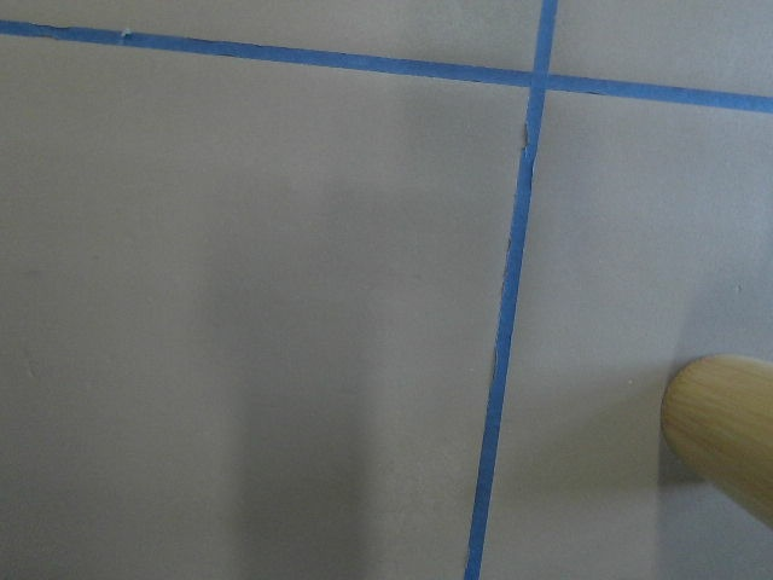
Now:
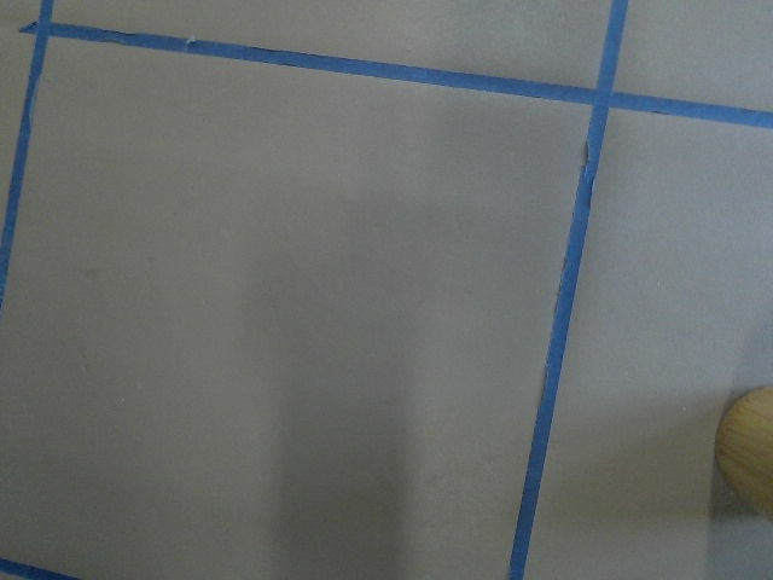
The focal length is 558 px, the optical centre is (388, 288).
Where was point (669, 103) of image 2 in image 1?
[604, 83]
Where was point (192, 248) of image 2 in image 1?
[136, 244]
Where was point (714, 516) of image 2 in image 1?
[663, 484]
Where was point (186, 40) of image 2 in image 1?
[121, 33]
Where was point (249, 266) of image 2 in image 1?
[195, 260]
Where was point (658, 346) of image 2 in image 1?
[603, 321]
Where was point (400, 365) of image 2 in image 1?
[352, 353]
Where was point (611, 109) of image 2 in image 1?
[548, 91]
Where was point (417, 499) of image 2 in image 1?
[374, 485]
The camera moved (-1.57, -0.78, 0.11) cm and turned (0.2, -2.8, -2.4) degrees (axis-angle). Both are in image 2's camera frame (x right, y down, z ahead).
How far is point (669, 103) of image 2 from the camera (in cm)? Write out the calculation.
In image 1: (604, 83)
Lens distortion: small
Without the rotation = (604, 83) rotated by (-0.2, 2.8, 2.4) degrees = (644, 91)
Disparity in x = 644 - 669 = -25 px
Pixels from centre = 644 - 388 = 256 px
Depth = (focal length * move right - pixels from centre * move ahead) / disparity = (558 * (-1.57) - 256 * 0.11) / (-25) = (-876.06 - 28.16) / (-25) = -904.22 / (-25) = 36.2 cm
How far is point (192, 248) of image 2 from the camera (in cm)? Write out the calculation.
In image 1: (136, 244)
Lens distortion: small
Without the rotation = (136, 244) rotated by (-0.2, 2.8, 2.4) degrees = (170, 237)
Disparity in x = 170 - 192 = -22 px
Pixels from centre = 170 - 388 = -218 px
Depth = (focal length * move right - pixels from centre * move ahead) / disparity = (558 * (-1.57) - (-218) * 0.11) / (-22) = (-876.06 - (-23.98)) / (-22) = -852.08 / (-22) = 38.7 cm
